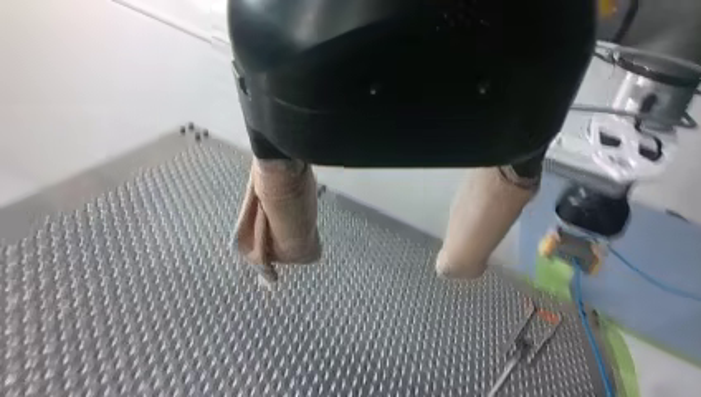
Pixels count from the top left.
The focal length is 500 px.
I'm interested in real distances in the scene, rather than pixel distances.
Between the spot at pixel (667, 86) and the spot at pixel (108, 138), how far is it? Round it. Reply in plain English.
My estimate is 152 cm.

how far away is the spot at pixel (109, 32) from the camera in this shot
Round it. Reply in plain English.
That's 140 cm.

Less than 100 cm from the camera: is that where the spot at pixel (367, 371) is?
yes

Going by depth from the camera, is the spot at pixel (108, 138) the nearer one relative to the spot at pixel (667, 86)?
no

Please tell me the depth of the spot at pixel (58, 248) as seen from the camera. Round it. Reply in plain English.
I'd estimate 57 cm.

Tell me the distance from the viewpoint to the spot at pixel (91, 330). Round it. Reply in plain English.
Around 50 cm.

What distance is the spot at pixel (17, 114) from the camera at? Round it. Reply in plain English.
It's roughly 160 cm from the lens.

